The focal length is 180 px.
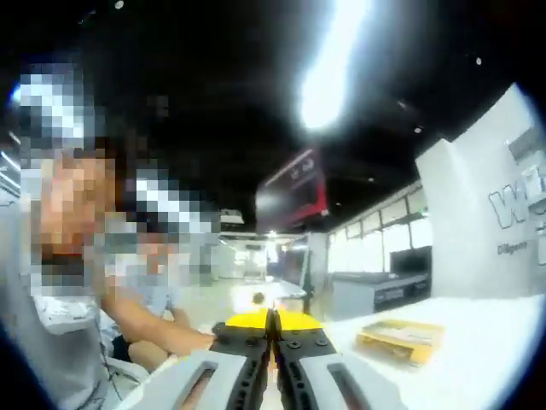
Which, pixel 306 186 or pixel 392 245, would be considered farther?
pixel 392 245

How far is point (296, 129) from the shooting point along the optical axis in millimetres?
2029

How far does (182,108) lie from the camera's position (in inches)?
63.41

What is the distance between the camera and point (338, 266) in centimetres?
515.1

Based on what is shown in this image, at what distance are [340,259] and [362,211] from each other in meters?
1.72

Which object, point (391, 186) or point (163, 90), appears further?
point (391, 186)

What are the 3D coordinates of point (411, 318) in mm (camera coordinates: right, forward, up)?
(542, 471, -381)

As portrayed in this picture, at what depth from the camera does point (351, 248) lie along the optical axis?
483.7cm

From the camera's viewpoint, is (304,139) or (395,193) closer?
(304,139)

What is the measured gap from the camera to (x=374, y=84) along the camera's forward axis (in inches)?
49.49

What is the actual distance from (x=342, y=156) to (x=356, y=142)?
34.6 cm

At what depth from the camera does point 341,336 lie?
462 mm

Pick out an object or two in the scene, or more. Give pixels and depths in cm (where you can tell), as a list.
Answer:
- bench (478, 342)
- box (402, 338): 26.5 cm

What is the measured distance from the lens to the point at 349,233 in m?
5.08

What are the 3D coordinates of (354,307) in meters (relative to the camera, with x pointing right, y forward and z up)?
(1.066, 2.008, -1.131)

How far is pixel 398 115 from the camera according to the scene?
1551 mm

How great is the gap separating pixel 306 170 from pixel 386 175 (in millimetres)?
2796

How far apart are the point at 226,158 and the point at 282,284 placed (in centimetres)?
225.1
